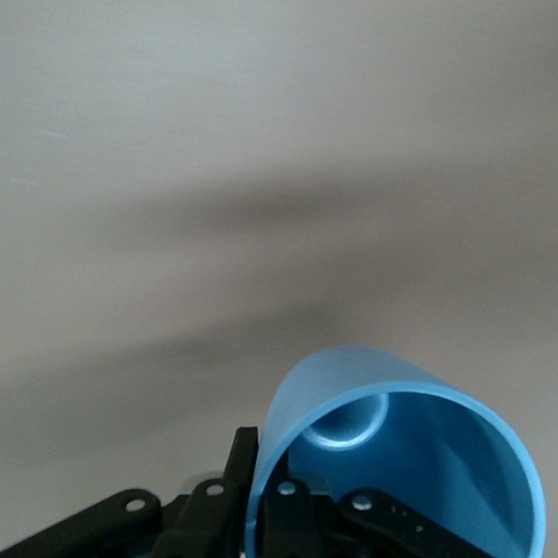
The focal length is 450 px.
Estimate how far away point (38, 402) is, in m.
0.286
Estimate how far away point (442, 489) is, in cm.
17.5
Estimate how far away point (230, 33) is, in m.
0.226
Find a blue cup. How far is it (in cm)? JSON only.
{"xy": [362, 419], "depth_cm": 22.4}
